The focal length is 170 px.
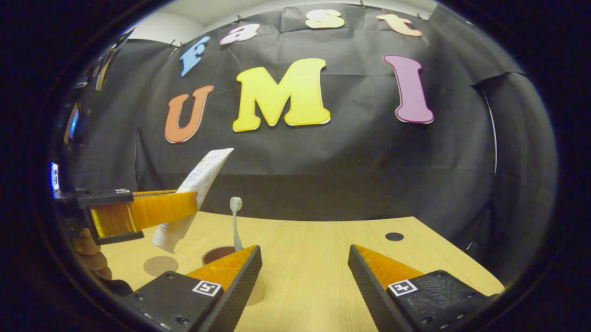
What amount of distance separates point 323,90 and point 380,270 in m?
0.556

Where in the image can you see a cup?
(217,254)

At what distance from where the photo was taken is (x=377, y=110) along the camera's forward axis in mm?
473

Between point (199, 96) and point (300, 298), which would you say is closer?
point (300, 298)

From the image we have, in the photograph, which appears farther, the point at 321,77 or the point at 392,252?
the point at 321,77

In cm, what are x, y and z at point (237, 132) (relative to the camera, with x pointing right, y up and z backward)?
(-19.6, 13.5, -56.9)

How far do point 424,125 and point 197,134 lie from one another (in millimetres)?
818

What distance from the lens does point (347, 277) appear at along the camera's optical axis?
22.9 cm

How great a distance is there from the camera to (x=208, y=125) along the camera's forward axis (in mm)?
602

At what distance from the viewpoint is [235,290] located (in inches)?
2.64

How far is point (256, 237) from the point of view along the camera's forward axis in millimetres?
415

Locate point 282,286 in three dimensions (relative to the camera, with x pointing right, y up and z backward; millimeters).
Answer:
(-23, -219, -219)

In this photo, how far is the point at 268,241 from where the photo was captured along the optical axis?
38.9cm

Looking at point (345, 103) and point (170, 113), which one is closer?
point (345, 103)

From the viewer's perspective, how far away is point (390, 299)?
50 millimetres

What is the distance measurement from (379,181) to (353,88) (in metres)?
0.342

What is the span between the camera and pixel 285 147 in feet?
1.737

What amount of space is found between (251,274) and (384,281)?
91mm
